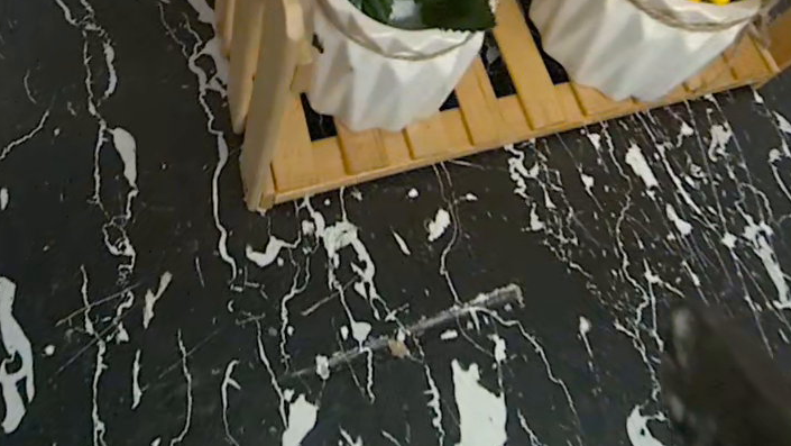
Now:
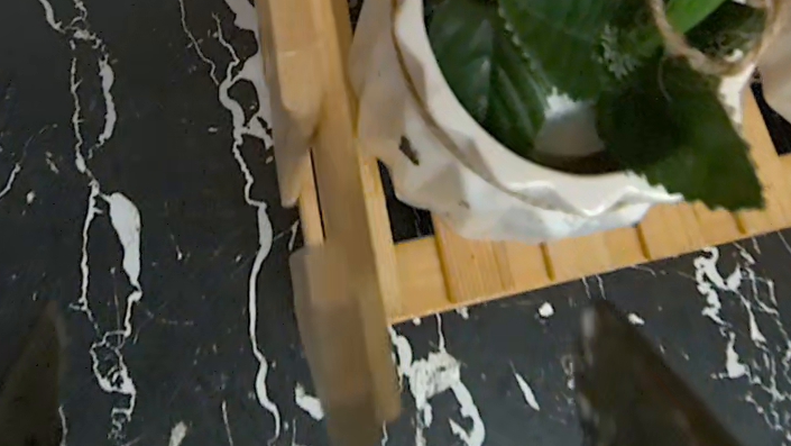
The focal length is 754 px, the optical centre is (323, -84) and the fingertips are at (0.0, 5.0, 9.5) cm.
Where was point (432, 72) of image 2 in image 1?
out of view
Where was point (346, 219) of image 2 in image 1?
[270, 57]
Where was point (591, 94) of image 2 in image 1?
out of view
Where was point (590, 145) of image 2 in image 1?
[417, 26]
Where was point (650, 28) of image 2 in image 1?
out of view
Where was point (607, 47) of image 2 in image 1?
out of view
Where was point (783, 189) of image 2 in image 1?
[554, 97]
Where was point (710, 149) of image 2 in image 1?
[480, 19]
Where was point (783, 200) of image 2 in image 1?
[552, 101]
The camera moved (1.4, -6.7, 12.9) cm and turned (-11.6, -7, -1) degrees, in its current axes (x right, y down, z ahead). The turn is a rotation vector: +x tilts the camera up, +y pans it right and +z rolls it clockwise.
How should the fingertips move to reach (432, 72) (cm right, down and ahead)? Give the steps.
In image 1: out of view, so can't triangulate
Estimated depth ≈ 16.4 cm
Right of the camera ≈ 2.4 cm
Down from the camera ≈ 3.2 cm
From the fingertips = (right, down, depth) − fingertips = (2.4, 3.2, 16.4) − (0.0, 5.0, 9.5) = (2.4, -1.8, 6.9) cm
Would closing now pinch that exact spot? no
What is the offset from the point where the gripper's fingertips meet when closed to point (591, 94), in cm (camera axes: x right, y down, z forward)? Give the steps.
In image 1: out of view, so can't triangulate
Estimated depth ≈ 16.8 cm
Right of the camera ≈ 6.0 cm
Down from the camera ≈ 3.7 cm
From the fingertips = (right, down, depth) − fingertips = (6.0, 3.7, 16.8) − (0.0, 5.0, 9.5) = (6.0, -1.3, 7.3) cm
Would closing now pinch that exact spot? no
